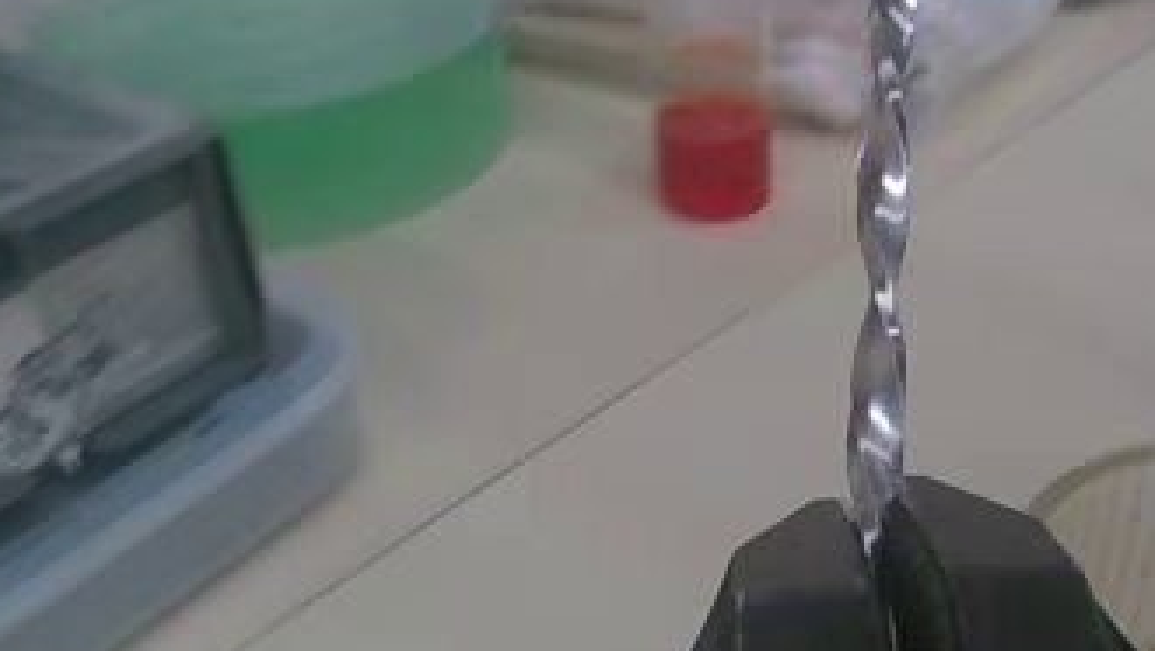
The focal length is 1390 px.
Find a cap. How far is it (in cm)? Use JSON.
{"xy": [715, 138], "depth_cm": 42.9}
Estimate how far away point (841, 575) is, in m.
0.078
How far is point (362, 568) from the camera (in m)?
0.323
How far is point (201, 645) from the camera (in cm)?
30.3
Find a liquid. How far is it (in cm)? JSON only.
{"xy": [386, 127], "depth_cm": 42.7}
